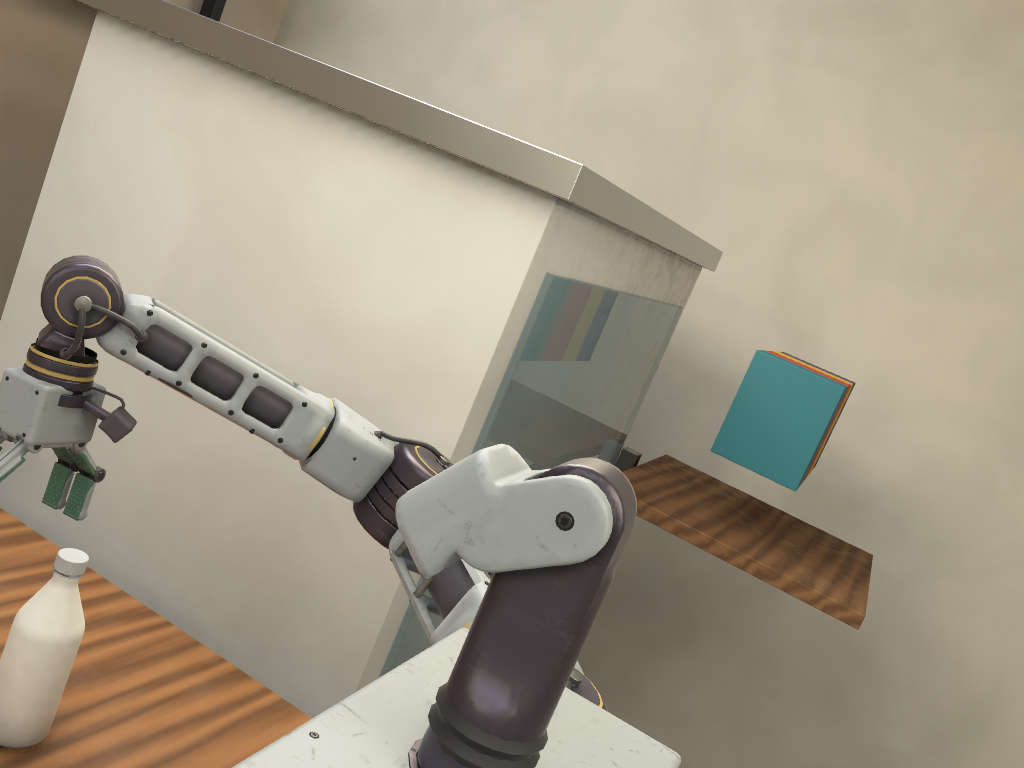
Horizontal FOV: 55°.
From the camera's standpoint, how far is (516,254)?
4.310ft

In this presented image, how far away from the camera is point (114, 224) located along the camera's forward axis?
1568 mm

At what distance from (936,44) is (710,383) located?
3.744ft

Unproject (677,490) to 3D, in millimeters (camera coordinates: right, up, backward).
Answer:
(365, -235, -2147)

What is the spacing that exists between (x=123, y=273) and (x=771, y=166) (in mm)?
1988

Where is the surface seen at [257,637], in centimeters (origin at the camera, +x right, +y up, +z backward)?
(-38.8, -38.6, -148.3)

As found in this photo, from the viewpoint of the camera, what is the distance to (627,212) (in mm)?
1496

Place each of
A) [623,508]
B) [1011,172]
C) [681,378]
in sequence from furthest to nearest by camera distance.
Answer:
1. [681,378]
2. [1011,172]
3. [623,508]

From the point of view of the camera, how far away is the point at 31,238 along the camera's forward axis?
64.35 inches

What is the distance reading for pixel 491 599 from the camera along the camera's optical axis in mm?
516

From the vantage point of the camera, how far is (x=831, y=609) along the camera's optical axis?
5.875 feet

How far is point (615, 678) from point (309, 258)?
6.937 ft

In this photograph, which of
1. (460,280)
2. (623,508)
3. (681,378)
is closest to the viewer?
(623,508)

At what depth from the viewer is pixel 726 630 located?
2977 millimetres

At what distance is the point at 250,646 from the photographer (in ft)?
4.882

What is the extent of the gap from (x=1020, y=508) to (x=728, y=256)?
42.31 inches

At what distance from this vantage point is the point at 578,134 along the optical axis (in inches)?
122.70

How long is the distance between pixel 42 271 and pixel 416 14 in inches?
80.91

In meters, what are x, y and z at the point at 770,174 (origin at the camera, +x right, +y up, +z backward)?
(0.770, 0.624, -2.900)

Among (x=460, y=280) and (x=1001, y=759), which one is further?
(x=1001, y=759)

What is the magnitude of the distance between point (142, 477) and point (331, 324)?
0.426 m

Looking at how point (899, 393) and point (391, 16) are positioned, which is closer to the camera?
point (899, 393)

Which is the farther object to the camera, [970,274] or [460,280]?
[970,274]
